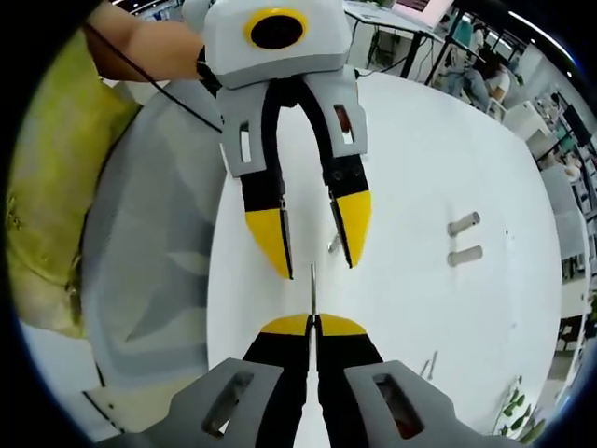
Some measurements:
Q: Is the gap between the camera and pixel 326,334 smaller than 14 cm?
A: yep
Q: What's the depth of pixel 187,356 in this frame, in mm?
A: 193 mm
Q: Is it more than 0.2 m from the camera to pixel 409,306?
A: yep
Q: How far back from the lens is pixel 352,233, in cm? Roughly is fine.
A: 11 cm
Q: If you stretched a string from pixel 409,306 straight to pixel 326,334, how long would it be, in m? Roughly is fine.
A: 0.21 m
